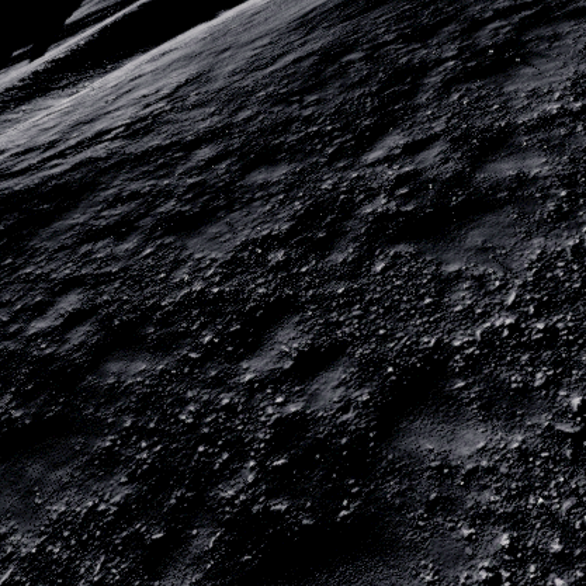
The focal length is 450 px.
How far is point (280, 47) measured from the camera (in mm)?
13041

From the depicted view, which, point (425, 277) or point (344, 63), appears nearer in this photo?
point (425, 277)

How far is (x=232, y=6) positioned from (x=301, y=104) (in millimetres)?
19967

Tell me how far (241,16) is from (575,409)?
19518 mm

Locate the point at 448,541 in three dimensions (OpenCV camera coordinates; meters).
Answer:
(1.20, 1.93, 3.20)

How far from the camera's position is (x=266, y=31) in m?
14.9

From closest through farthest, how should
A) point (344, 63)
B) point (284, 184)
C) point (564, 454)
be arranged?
point (564, 454)
point (284, 184)
point (344, 63)

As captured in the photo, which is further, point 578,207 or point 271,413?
point 578,207

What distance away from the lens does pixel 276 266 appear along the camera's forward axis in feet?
20.7

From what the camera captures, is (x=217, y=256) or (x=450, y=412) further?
(x=217, y=256)

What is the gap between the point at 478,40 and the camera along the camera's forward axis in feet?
29.0

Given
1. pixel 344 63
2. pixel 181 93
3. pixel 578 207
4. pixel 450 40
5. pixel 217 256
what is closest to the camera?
pixel 578 207

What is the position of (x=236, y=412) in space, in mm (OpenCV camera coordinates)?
(-582, 1293, 4842)

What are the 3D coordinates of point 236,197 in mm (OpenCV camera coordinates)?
(-908, -1600, 8063)

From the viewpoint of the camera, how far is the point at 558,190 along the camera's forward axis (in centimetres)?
528

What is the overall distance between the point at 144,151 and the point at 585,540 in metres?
11.0

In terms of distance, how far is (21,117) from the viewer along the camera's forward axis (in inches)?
807

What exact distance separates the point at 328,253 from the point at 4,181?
1037 cm

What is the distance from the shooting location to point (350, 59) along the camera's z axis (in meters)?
10.5

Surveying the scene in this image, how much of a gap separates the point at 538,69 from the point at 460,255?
175 inches

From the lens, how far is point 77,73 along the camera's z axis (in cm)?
2375

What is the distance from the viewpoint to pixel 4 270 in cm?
930

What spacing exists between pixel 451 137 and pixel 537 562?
236 inches
